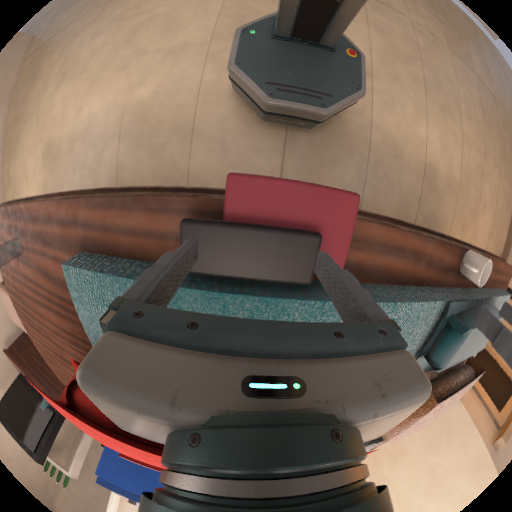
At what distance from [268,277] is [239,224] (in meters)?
0.10

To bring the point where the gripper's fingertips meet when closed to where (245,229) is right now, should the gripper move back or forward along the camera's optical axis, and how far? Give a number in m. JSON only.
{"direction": "forward", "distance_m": 0.073}

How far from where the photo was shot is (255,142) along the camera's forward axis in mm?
818

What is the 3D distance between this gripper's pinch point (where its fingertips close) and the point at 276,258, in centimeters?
9.4

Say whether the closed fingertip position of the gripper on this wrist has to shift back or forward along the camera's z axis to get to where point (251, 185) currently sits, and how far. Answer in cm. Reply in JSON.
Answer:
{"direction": "forward", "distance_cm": 7.0}

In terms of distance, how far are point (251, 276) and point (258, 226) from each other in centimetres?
8.0

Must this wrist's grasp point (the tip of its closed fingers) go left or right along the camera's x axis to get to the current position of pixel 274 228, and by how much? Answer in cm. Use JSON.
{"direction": "right", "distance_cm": 2.5}

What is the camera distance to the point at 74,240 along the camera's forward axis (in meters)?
0.34

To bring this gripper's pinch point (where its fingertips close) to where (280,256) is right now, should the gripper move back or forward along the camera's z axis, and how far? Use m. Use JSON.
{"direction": "forward", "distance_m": 0.088}

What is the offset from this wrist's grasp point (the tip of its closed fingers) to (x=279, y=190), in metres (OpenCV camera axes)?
(0.033, -0.096, 0.072)

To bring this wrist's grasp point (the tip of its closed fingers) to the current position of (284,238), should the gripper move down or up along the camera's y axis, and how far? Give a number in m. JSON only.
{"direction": "up", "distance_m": 0.024}

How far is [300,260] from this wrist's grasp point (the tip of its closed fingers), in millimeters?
112

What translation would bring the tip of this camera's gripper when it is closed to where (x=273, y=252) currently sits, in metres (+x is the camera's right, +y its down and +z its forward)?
(0.024, -0.004, 0.085)

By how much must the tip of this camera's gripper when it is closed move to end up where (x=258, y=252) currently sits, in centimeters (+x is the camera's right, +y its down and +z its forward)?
(0.2, -0.4, 8.5)

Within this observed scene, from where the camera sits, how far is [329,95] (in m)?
0.52

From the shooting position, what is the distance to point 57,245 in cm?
33.9

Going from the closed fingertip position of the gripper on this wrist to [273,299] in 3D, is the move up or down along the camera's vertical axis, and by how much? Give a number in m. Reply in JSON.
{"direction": "down", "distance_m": 0.068}

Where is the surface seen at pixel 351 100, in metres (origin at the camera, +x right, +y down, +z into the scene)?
(0.362, -0.589, 0.521)

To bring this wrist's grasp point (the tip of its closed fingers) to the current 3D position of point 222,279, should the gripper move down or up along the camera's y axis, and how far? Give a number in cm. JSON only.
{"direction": "down", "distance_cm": 4.1}

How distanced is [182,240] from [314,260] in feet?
0.68
